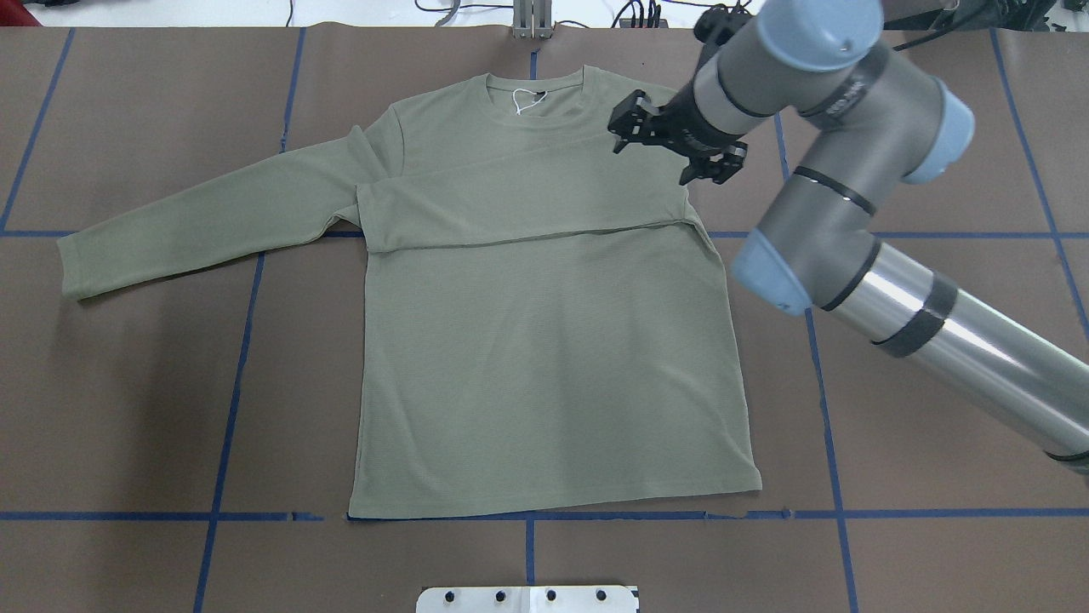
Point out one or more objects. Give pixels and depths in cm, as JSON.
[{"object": "aluminium frame post", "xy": [532, 19], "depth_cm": 99.2}]
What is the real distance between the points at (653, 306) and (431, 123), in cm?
46.5
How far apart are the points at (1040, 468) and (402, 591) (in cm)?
84.3
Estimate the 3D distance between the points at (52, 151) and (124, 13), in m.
0.423
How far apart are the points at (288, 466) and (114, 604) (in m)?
0.243
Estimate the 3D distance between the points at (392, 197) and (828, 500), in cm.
74.2
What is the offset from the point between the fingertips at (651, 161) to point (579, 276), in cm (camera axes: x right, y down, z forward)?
-8.0, 13.4, 14.0
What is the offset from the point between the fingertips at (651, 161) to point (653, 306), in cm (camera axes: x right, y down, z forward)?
2.5, 17.8, 12.4
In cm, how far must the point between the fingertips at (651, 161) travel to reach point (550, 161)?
24.7
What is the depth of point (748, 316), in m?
0.857
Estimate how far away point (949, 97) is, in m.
0.463
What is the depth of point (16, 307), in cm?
84.8
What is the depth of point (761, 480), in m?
0.773
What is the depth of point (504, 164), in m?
0.935
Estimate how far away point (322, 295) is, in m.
0.860
